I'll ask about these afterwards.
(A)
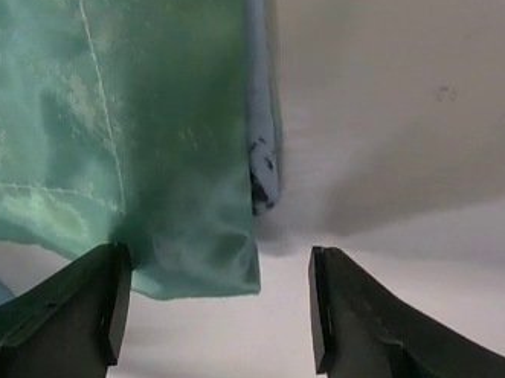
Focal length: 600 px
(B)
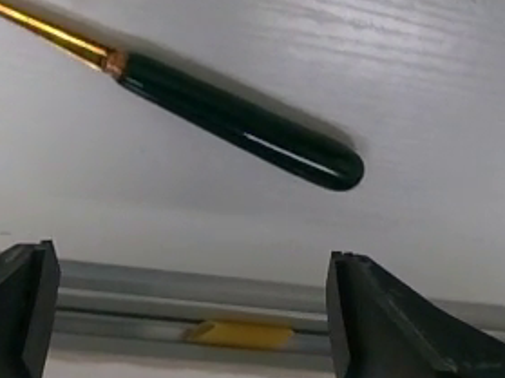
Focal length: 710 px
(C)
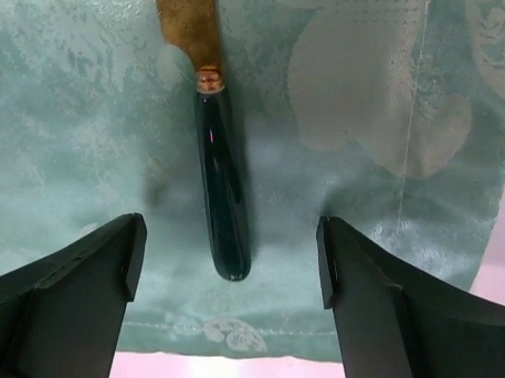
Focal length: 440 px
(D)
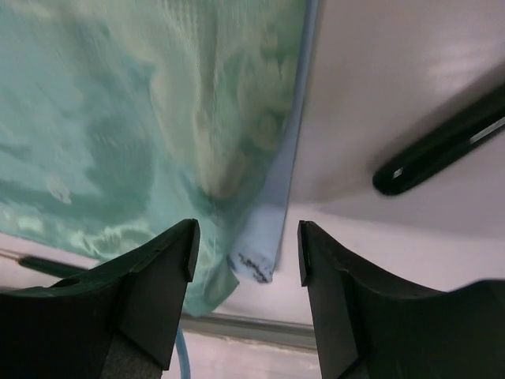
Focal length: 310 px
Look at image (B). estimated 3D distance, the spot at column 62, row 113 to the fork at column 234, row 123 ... 2.0 inches
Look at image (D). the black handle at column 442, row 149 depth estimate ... 4.3 inches
